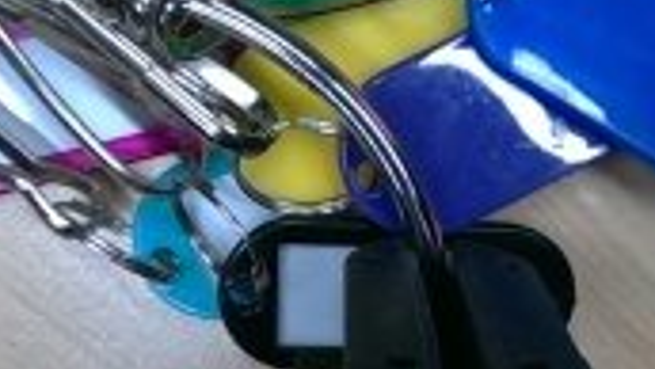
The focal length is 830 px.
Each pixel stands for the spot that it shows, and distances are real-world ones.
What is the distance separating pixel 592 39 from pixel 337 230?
4.0 centimetres

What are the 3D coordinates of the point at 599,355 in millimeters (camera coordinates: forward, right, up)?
(115, 39, -25)

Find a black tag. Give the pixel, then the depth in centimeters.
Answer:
(306, 291), 9.1 centimeters

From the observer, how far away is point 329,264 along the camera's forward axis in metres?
0.092

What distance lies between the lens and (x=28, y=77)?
0.312ft

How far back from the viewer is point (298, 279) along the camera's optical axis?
0.091 meters

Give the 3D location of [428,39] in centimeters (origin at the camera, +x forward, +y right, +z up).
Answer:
(10.2, 1.2, 1.7)

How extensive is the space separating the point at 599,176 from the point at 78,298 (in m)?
0.075

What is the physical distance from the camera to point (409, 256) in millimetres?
90

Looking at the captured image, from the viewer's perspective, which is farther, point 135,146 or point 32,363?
point 32,363

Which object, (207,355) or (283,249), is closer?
(283,249)

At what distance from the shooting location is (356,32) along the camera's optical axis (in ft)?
0.316

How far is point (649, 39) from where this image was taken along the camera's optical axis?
0.102 m

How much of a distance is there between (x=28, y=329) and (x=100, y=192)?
2.5 cm

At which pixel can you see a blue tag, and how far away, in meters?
(645, 55), 0.102 meters

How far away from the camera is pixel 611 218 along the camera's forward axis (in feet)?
0.371

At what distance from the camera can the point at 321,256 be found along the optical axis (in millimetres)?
92

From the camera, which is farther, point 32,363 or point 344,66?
point 32,363
